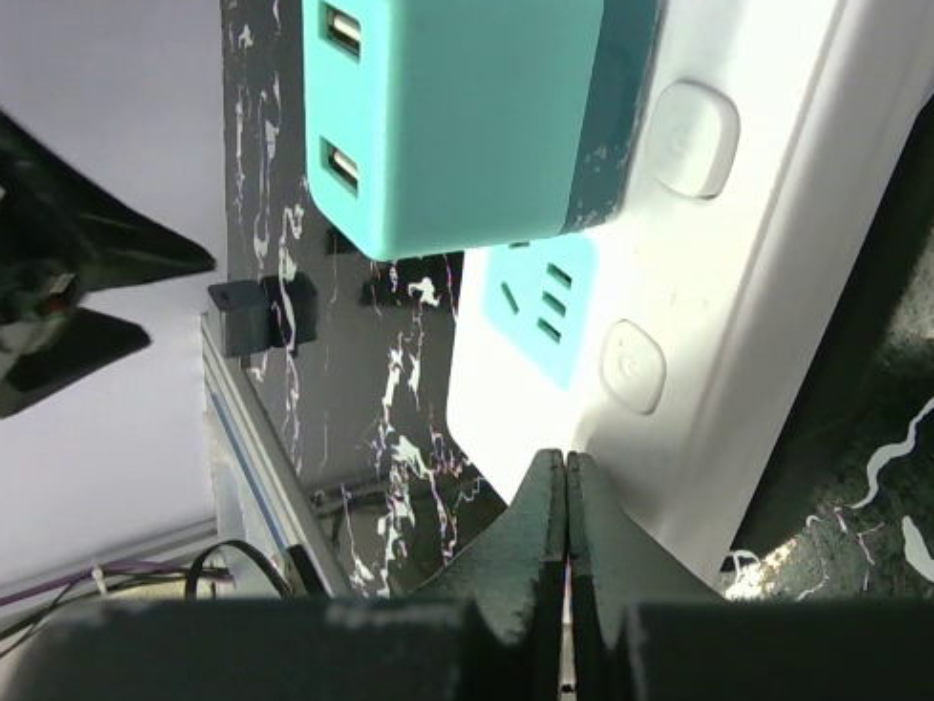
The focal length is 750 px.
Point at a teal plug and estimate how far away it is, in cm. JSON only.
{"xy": [461, 84], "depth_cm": 9.4}
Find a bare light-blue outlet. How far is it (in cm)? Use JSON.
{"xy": [543, 302], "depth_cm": 14.9}
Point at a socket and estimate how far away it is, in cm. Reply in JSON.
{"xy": [799, 190], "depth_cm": 10.1}
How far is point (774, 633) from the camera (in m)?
0.033
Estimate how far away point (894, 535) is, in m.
0.133
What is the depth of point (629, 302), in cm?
12.9
